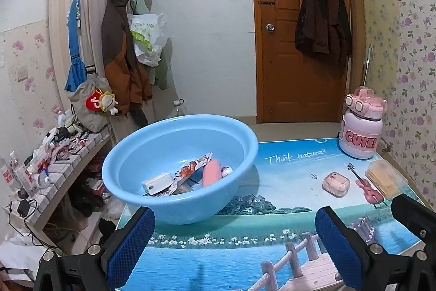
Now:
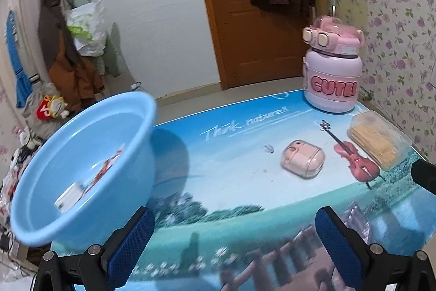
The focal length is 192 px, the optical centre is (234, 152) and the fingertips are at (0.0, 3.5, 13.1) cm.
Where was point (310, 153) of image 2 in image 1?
[342, 181]
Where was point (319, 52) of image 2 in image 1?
[354, 114]
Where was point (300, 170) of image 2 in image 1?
[334, 191]
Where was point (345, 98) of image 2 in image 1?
[367, 149]
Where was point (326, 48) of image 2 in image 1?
[360, 113]
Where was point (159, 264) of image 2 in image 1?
[242, 237]
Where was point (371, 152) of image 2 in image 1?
[380, 186]
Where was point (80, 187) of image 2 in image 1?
[171, 177]
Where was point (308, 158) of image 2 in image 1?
[341, 183]
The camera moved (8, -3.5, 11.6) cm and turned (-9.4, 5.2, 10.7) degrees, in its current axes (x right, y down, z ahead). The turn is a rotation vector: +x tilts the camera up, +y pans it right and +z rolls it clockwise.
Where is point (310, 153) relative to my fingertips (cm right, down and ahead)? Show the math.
In image 1: (342, 181)
Lens distortion: significant, but it mostly cancels in the depth
Without the rotation = (342, 181) rotated by (9.4, -5.2, -10.7) degrees = (320, 131)
Parallax in y = 131 − 153 = -22 px
Pixels from centre = 131 − 152 = -21 px
Depth = (focal length × move down − pixels from centre × move ahead) ÷ parallax = (192 × (-3.5) − (-21) × 11.6) ÷ (-22) = (-672 − (-243.6)) ÷ (-22) = -428.4 ÷ (-22) = 19.5 cm
Right of the camera ≈ 8.1 cm
Down from the camera ≈ 0.2 cm
From the fingertips = (right, down, depth) − fingertips = (8.1, 0.2, 19.5) − (0.0, 3.5, 13.1) = (8.1, -3.3, 6.4) cm
Between the fingers? no
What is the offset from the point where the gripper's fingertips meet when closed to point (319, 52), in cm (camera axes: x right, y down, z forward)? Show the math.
In image 1: (354, 114)
Lens distortion: too large to triangulate
Estimated depth ≈ 25.7 cm
Right of the camera ≈ 13.5 cm
Down from the camera ≈ -16.1 cm
From the fingertips = (right, down, depth) − fingertips = (13.5, -16.1, 25.7) − (0.0, 3.5, 13.1) = (13.5, -19.6, 12.6) cm
Between the fingers? no
